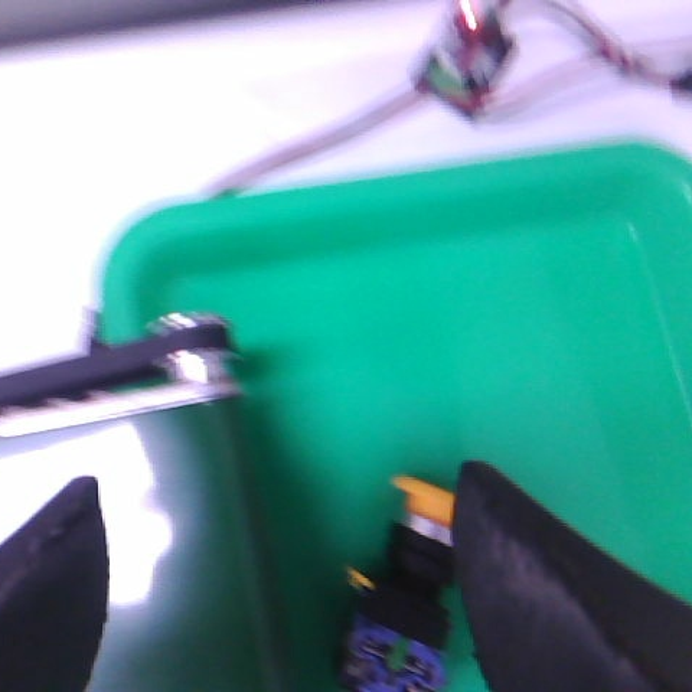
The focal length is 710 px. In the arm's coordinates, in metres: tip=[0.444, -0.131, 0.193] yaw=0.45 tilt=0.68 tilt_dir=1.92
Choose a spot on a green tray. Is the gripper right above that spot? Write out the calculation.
Green tray: pixel (394, 201)
Spot straight below the gripper: (262, 541)
Error right in the image ≈ 0.057 m
Error up in the image ≈ 0.134 m
Image right, in the arm's axes = (cos(yaw), sin(yaw)) = (cos(0.45), sin(0.45)) = (0.900, 0.435)
Image up, in the arm's axes = (-sin(yaw), cos(yaw)) = (-0.435, 0.900)
Move = error right × image right + error up × image up = 0.057 × (0.900, 0.435) + 0.134 × (-0.435, 0.900) = (-0.007, 0.145) m
Target = tip + move = (0.444, -0.131) + (-0.007, 0.145) = (0.437, 0.014) m
Distance to move = √((-0.007)² + 0.145²) = 0.145 m
Lined up (within 0.02 m)? 0.145 ≥ 0.02, so no
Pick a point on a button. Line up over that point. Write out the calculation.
Button: pixel (407, 613)
Spot straight below the gripper: (262, 541)
Error right in the image ≈ 0.054 m
Error up in the image ≈ -0.025 m
Image right, in the arm's axes = (cos(yaw), sin(yaw)) = (cos(0.45), sin(0.45)) = (0.900, 0.435)
Image up, in the arm's axes = (-sin(yaw), cos(yaw)) = (-0.435, 0.900)
Move = error right × image right + error up × image up = 0.054 × (0.900, 0.435) + (-0.025) × (-0.435, 0.900) = (0.059, 0.001) m
Target = tip + move = (0.444, -0.131) + (0.059, 0.001) = (0.503, -0.130) m
Distance to move = √(0.059² + 0.001²) = 0.059 m
Lined up already (within 0.02 m)? 0.059 ≥ 0.02, so no
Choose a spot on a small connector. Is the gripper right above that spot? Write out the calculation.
Small connector: pixel (466, 58)
Spot straight below the gripper: (262, 541)
Error right in the image ≈ 0.099 m
Error up in the image ≈ 0.215 m
Image right, in the arm's axes = (cos(yaw), sin(yaw)) = (cos(0.45), sin(0.45)) = (0.900, 0.435)
Image up, in the arm's axes = (-sin(yaw), cos(yaw)) = (-0.435, 0.900)
Move = error right × image right + error up × image up = 0.099 × (0.900, 0.435) + 0.215 × (-0.435, 0.900) = (-0.004, 0.237) m
Target = tip + move = (0.444, -0.131) + (-0.004, 0.237) = (0.440, 0.106) m
Distance to move = √((-0.004)² + 0.237²) = 0.237 m
Lined up (within 0.02 m)? 0.237 ≥ 0.02, so no
